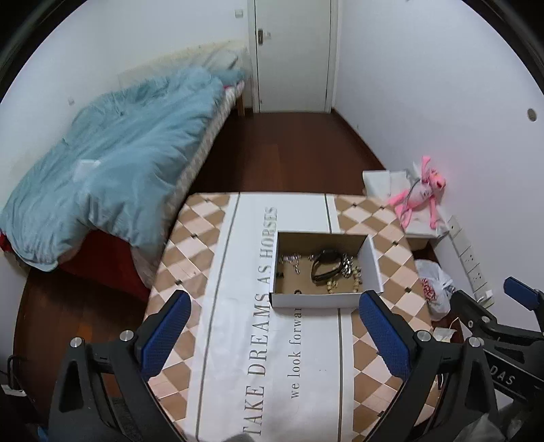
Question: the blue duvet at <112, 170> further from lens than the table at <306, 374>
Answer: Yes.

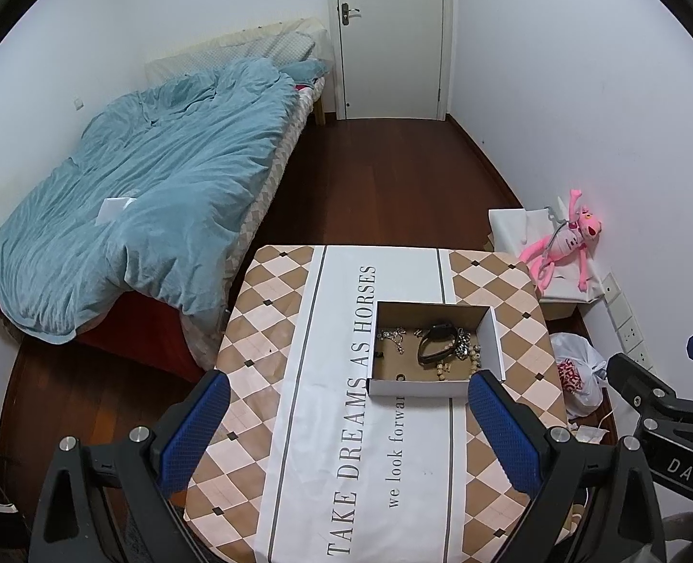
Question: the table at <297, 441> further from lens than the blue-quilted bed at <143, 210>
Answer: No.

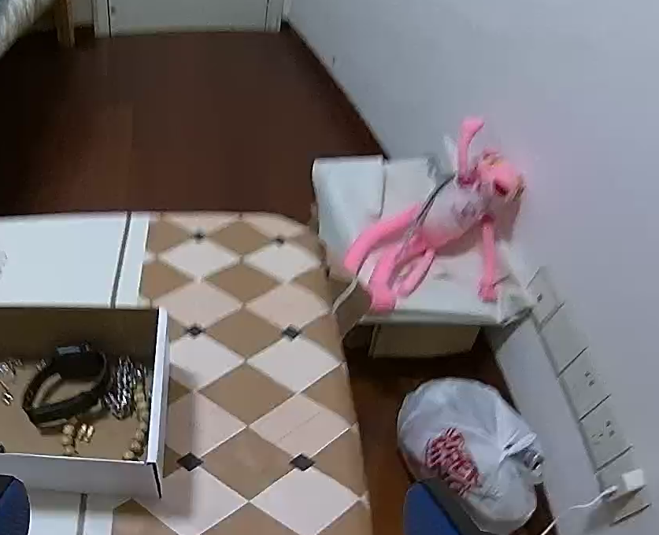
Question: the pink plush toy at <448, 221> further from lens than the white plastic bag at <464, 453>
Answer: Yes.

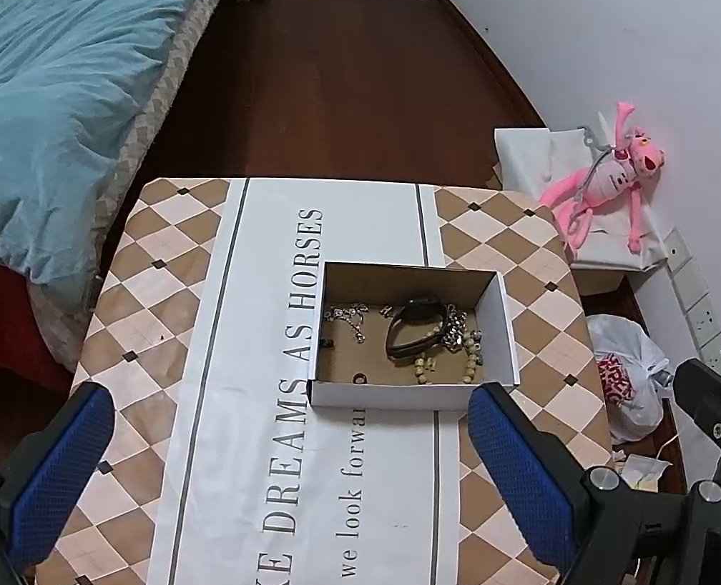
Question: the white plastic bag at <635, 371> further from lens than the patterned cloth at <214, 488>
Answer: Yes.

